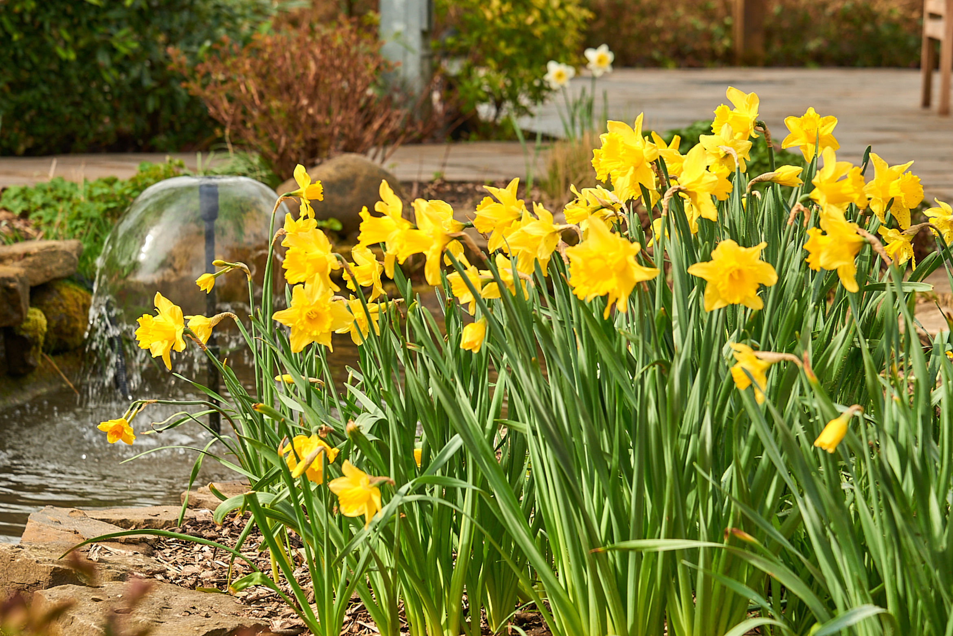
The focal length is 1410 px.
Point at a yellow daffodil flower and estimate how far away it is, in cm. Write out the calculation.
Position in the image: (606, 268)
Endpoints: (580, 243), (631, 292)
Span in pixels = √((631 - 580)² + (292 - 243)²) = 71 px
True span ≈ 6.5 cm
Depth = focal length · true span / span in pixels = 1410 · 6.5 / 71 = 129.1 cm
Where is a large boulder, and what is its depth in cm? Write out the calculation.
Position in the image: (347, 189)
Endpoints: (279, 193), (396, 179)
Span in pixels = √((396 - 279)² + (193 - 179)²) = 118 px
True span ≈ 24.9 cm
Depth = focal length · true span / span in pixels = 1410 · 24.9 / 118 = 297.5 cm
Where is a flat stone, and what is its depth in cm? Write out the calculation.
Position in the image: (77, 530)
Endpoints: (27, 522), (154, 542)
Span in pixels = √((154 - 27)² + (542 - 522)²) = 129 px
True span ≈ 15.2 cm
Depth = focal length · true span / span in pixels = 1410 · 15.2 / 129 = 166.1 cm
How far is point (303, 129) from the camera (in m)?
3.306
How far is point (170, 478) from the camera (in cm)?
208.8
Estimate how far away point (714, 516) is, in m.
1.362
